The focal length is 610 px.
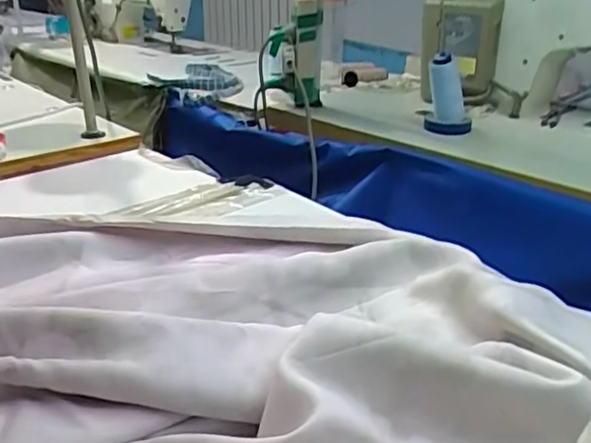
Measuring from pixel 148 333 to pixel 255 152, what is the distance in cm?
72.4

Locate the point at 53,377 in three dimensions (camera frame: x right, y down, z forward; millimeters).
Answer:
(-144, 93, 362)

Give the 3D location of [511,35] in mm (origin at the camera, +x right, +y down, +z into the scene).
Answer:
(400, -343, 1125)

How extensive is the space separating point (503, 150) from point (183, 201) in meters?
0.550

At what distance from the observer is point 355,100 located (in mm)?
1232

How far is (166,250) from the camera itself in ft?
1.978

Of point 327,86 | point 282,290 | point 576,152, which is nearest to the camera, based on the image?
point 282,290

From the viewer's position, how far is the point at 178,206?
0.702m

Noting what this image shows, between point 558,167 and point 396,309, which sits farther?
point 558,167

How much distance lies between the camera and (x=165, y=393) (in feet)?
1.206

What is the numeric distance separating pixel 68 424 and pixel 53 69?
167.7 cm

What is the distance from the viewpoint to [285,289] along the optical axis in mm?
500

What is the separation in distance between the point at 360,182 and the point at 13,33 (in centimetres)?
207.0

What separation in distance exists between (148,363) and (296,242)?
0.253m

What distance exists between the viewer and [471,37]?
1.053 metres

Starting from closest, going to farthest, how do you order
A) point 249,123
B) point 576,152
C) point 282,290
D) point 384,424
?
point 384,424 < point 282,290 < point 576,152 < point 249,123

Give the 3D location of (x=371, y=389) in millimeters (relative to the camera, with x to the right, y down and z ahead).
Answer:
(47, 105, 381)

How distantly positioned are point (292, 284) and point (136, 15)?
1742 millimetres

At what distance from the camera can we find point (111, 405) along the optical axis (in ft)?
1.189

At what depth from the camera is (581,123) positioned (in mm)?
1022

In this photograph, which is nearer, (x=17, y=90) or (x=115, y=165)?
(x=115, y=165)

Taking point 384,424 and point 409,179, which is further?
point 409,179

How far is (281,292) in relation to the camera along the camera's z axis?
0.497m
